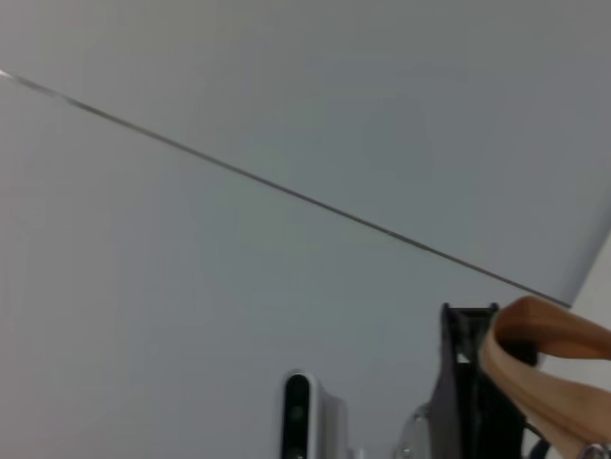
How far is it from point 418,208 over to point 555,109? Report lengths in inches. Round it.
about 7 in
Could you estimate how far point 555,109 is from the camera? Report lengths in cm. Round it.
about 71 cm
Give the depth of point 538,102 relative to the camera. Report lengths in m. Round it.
about 0.71 m
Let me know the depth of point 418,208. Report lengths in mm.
about 743 mm
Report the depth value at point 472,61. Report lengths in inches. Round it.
about 28 in
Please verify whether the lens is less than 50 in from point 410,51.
yes
